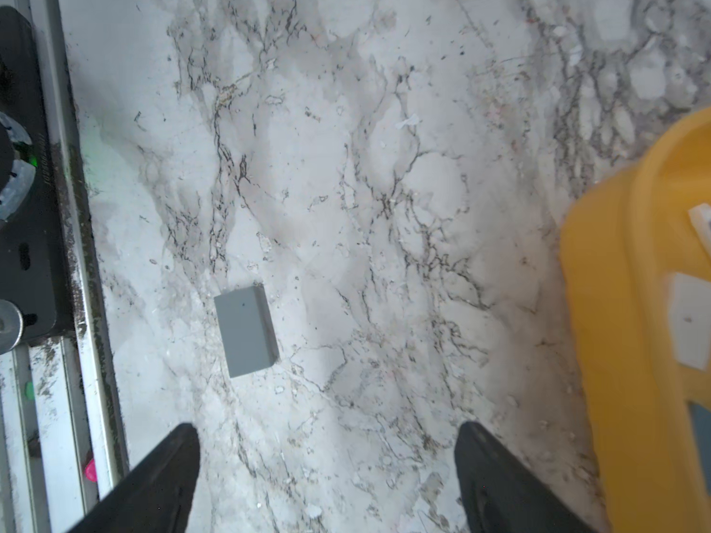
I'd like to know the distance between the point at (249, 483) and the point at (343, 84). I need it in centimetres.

23.2 centimeters

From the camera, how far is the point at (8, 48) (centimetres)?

17.6 centimeters

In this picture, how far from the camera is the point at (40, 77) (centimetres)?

18.6 centimeters

